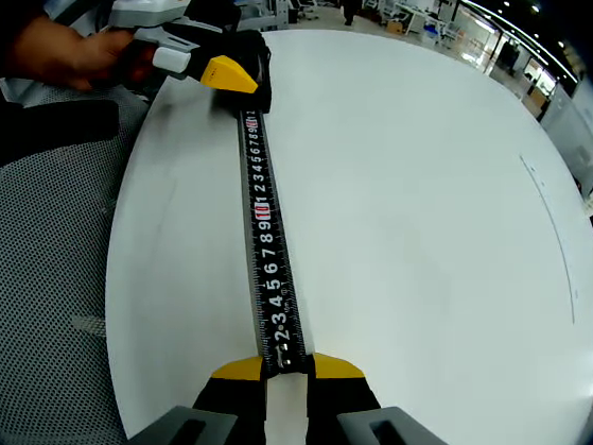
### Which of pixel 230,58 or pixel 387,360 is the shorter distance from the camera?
Pixel 387,360.

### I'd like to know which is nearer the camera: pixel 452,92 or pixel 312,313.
Pixel 312,313.

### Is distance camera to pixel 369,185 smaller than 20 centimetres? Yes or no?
Yes.

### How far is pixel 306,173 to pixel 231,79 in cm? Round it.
About 12 centimetres.

